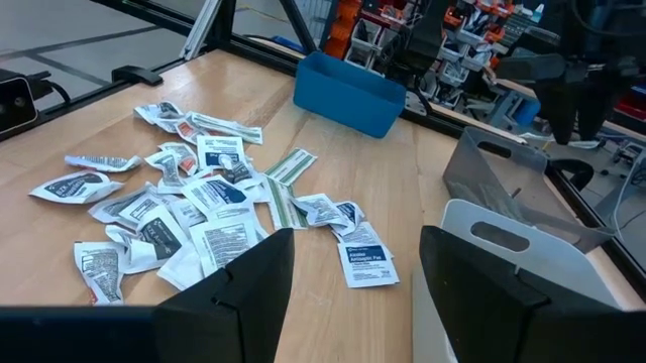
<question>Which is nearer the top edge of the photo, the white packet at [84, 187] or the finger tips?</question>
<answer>The white packet at [84, 187] is closer to the top edge than the finger tips.</answer>
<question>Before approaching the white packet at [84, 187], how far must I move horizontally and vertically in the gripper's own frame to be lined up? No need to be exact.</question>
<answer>Go 22cm left and 5cm down.</answer>
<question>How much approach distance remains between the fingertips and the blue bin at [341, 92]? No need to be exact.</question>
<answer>45cm.</answer>
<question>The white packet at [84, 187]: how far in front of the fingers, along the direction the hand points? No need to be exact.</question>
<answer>16cm more.</answer>
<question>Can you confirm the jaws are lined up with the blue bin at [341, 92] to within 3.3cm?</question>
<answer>yes</answer>
